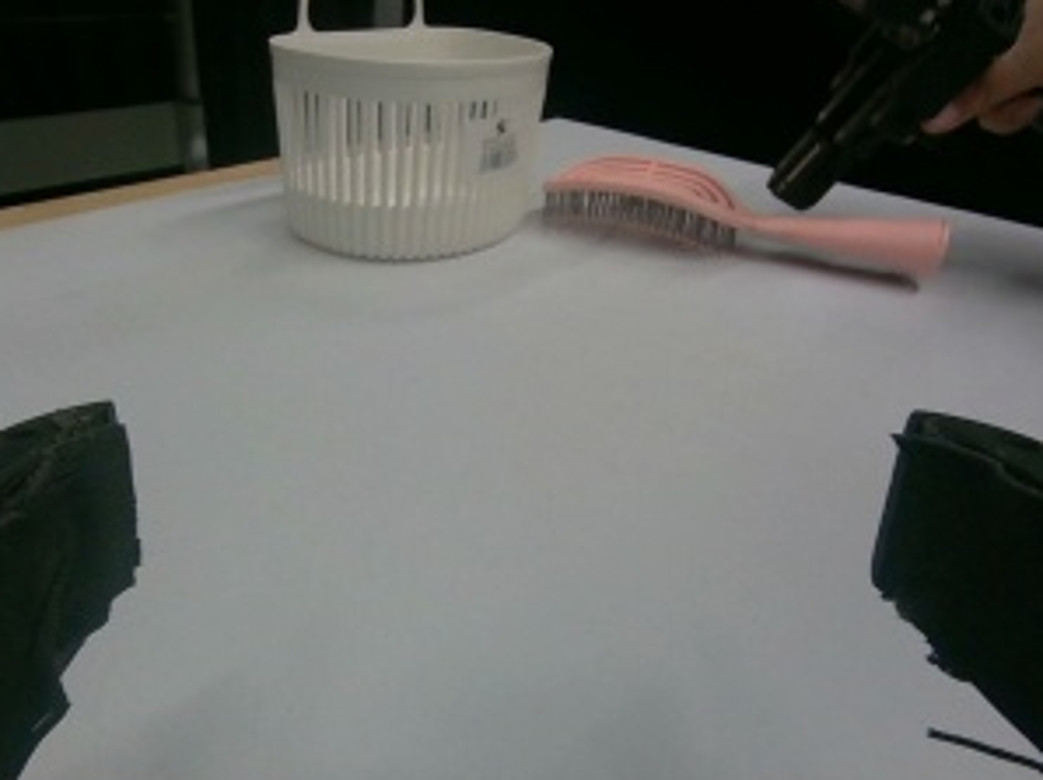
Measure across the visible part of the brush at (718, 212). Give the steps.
Physical span ≈ 21.7 cm
Edges: (559, 178), (942, 261)
Span in the image = √((942 − 559)² + (261 − 178)²) = 392 px
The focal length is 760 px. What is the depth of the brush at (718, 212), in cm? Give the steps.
Distance from the camera = focal length × physical span ÷ span in the image = 760 × 21.7 ÷ 392 = 42.1 cm
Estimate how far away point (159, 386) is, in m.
0.294
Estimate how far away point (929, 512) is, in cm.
8.4
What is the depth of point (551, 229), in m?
0.472
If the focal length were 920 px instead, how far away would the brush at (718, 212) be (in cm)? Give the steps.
Distance from the camera = focal length × physical span ÷ span in the image = 920 × 21.7 ÷ 392 = 50.9 cm
